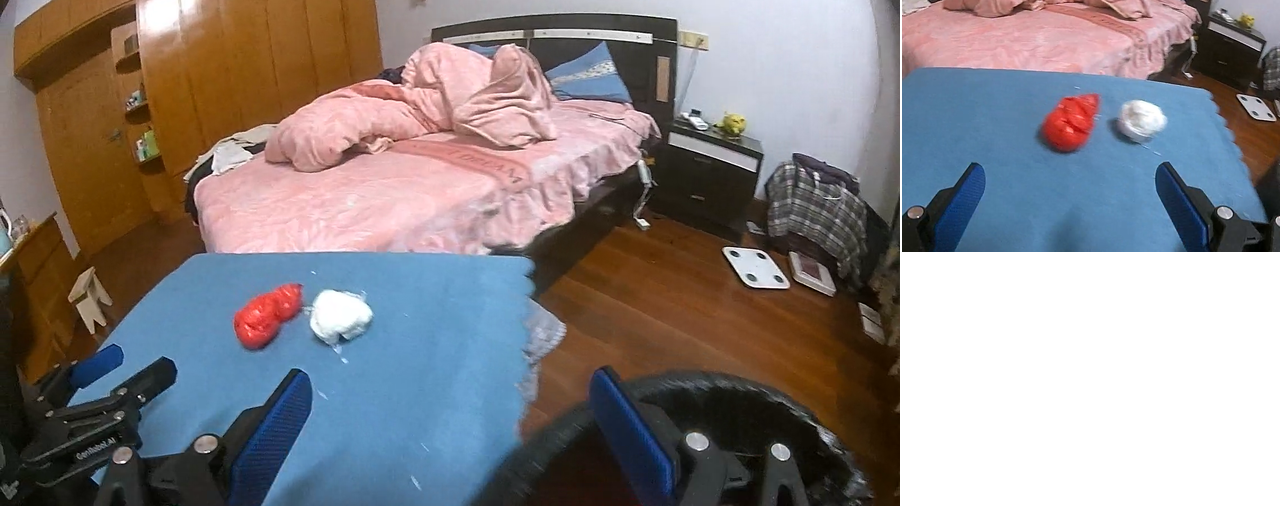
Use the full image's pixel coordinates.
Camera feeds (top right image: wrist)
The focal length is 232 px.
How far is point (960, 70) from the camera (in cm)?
39.5
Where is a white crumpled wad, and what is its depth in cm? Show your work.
Location: (1143, 120)
Edges: (1133, 141), (1149, 102)
Span in pixels = √((1149 − 1133)² + (141 − 102)²) = 42 px
Actual span ≈ 4.9 cm
Distance from the camera = focal length × actual span / span in pixels = 232 × 4.9 / 42 = 27.1 cm
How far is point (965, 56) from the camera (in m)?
0.531
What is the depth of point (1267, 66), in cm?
131.6
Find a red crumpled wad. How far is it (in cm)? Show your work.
Location: (1071, 123)
Edges: (1047, 114), (1093, 126)
Span in pixels = √((1093 − 1047)² + (126 − 114)²) = 48 px
Actual span ≈ 5.1 cm
Distance from the camera = focal length × actual span / span in pixels = 232 × 5.1 / 48 = 24.6 cm
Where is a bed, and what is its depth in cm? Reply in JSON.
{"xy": [1031, 39], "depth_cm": 65.3}
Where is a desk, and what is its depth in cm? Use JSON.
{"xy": [994, 129], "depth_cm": 27.4}
